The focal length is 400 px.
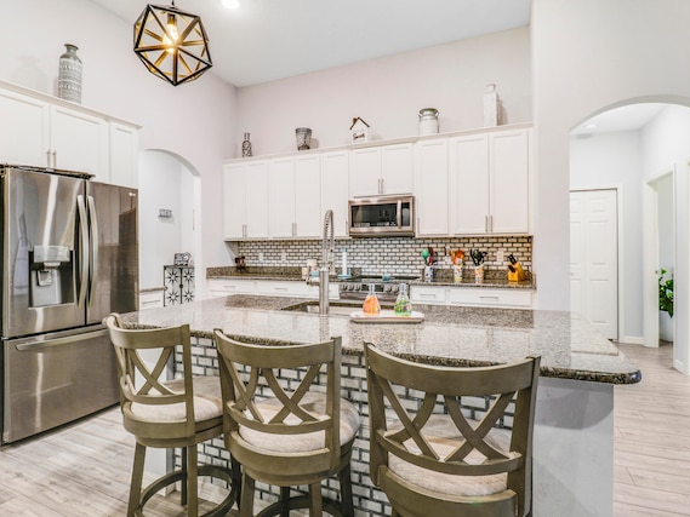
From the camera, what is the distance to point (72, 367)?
2.92 m

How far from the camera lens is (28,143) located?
9.34 ft

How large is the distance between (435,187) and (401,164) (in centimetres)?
45

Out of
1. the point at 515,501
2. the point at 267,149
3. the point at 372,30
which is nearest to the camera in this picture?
the point at 515,501

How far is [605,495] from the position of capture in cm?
123

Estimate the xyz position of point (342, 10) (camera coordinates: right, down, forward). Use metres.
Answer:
(-0.02, -2.28, 3.69)

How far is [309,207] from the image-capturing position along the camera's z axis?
473 centimetres

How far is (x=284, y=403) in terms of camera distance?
122 cm

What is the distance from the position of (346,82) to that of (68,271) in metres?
3.59

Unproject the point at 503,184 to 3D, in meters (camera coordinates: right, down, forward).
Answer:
(1.51, -0.70, 3.80)

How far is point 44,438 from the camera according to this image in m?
2.75

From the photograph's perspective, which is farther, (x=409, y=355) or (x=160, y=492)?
(x=160, y=492)

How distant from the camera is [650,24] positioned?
9.88 ft

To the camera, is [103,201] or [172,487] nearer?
[172,487]

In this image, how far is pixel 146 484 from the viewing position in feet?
7.14

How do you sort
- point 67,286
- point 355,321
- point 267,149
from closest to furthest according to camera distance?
point 355,321 → point 67,286 → point 267,149

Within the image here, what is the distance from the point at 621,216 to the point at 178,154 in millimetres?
5691

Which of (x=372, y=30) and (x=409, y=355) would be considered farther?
(x=372, y=30)

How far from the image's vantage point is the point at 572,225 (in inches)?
225

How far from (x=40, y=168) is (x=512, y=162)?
12.5 ft

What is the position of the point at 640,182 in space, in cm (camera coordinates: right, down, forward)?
(392, -101, 529)

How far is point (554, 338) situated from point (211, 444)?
1737mm

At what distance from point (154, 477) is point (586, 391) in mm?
2223
